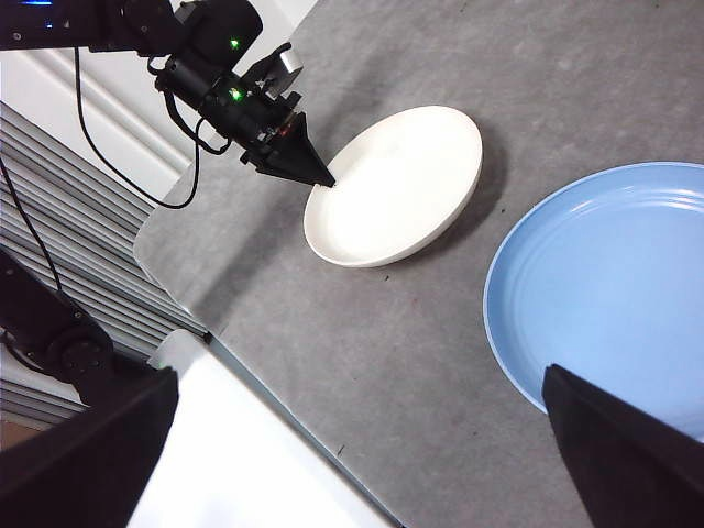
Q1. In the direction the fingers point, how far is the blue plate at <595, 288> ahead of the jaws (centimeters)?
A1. 21.8

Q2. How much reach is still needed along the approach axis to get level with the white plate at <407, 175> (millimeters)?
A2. 399

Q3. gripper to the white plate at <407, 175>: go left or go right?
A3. right

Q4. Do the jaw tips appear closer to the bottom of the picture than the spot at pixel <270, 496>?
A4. no

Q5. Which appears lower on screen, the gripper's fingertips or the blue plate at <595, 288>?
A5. the gripper's fingertips

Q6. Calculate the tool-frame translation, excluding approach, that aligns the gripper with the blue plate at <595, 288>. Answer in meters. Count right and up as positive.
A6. (0.166, -0.073)

